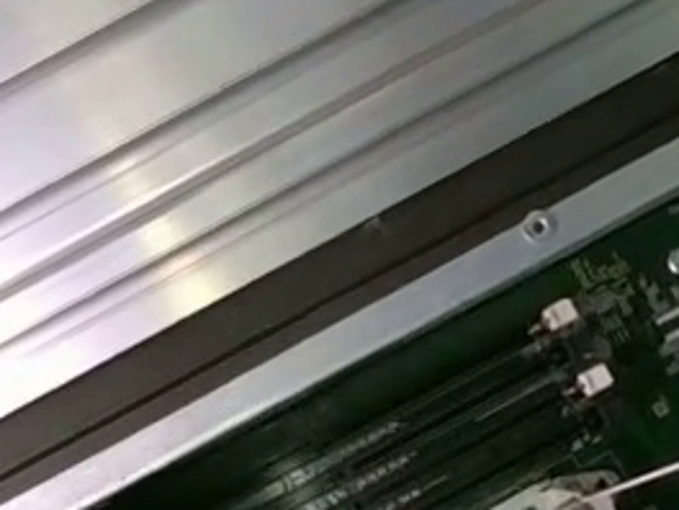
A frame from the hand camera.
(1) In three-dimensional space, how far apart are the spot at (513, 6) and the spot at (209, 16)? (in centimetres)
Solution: It's about 10.4 centimetres.
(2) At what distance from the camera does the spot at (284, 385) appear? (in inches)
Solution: It's 6.3 inches away.
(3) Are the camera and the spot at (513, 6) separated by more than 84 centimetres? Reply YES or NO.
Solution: NO
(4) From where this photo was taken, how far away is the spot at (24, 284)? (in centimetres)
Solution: Roughly 36.3 centimetres.
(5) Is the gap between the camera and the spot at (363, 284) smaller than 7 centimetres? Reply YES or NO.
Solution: NO
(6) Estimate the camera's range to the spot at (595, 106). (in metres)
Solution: Estimated at 0.153 metres.
